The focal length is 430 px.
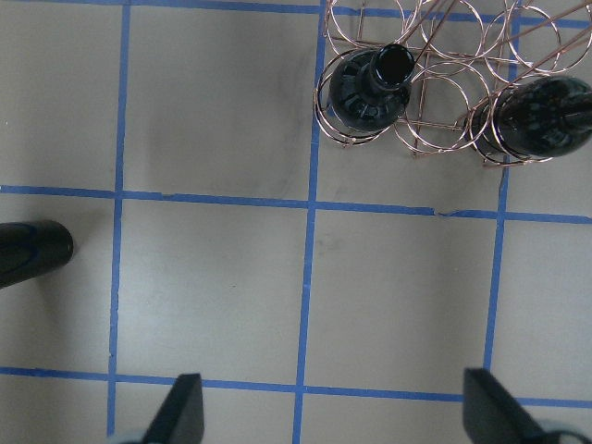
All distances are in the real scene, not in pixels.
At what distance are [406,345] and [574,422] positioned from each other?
244 mm

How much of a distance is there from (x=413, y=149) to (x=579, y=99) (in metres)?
0.17

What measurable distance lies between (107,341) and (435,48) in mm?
554

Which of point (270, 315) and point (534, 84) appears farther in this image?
point (270, 315)

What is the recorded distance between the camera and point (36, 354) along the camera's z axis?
21.85 inches

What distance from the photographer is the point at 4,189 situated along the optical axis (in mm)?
542

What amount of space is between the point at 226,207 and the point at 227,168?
49mm

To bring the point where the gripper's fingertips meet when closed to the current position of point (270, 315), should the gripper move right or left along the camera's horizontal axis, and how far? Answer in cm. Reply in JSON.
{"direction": "left", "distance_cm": 5.0}

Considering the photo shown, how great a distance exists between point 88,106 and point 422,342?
0.52m

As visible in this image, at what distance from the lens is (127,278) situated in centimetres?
54.7

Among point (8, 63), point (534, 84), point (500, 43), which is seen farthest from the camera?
point (8, 63)

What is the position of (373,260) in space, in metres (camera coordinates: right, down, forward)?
(0.091, 0.052, 0.542)

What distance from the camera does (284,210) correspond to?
1.768 ft

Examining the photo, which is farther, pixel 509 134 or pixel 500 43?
pixel 500 43

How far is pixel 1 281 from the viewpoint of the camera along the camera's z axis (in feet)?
1.38

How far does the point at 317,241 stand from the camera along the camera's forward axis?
0.54 m

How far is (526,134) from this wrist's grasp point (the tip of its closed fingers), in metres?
0.32

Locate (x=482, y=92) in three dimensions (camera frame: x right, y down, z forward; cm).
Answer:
(22.3, -15.7, 52.7)

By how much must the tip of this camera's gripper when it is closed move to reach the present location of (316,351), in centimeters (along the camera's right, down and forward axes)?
(0.9, 11.1, 39.1)

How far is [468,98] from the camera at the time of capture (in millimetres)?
528

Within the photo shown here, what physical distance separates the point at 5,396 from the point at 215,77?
500 mm

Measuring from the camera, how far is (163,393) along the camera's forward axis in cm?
55.6

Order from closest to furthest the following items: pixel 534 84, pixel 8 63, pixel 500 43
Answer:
1. pixel 534 84
2. pixel 500 43
3. pixel 8 63

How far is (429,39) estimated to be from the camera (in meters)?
0.51

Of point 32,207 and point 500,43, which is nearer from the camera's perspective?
point 500,43

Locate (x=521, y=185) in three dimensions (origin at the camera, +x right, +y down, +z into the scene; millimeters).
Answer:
(275, -42, 533)

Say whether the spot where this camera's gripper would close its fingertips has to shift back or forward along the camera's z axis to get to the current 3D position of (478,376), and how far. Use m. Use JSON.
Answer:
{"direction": "back", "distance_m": 0.024}
